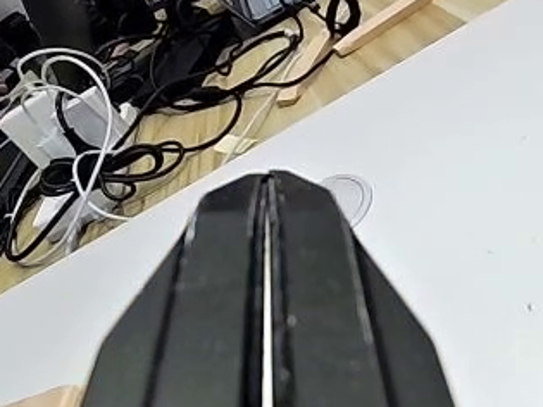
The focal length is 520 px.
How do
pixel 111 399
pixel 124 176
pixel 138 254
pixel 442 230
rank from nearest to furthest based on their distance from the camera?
pixel 111 399, pixel 442 230, pixel 138 254, pixel 124 176

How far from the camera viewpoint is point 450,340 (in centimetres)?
22.3

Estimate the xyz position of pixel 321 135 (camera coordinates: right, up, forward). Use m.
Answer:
(0.037, 0.051, 0.385)

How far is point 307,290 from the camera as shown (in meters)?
0.068

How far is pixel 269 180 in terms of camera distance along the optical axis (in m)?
0.092

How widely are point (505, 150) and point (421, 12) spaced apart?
23.4 cm

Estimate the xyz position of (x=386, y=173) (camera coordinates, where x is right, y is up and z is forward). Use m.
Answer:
(0.070, 0.019, 0.316)

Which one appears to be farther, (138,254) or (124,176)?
(124,176)

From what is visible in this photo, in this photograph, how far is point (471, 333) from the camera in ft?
0.725

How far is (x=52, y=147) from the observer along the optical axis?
1.778 ft

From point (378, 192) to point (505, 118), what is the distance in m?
0.083

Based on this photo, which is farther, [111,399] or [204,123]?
[204,123]

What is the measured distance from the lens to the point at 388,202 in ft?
0.977

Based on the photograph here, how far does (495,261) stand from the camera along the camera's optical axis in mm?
238

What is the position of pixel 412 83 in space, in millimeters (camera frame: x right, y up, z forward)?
(102, 87, 370)

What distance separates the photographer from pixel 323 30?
1.728 feet

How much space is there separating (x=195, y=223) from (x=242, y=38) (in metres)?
0.630

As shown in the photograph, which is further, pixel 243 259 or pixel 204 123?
pixel 204 123

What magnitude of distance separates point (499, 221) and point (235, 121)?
300mm

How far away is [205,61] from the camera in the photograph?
64.8 centimetres

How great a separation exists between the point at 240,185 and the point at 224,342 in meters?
0.032

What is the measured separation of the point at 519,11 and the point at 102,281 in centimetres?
36.3

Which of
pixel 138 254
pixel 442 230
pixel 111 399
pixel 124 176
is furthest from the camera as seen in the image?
pixel 124 176
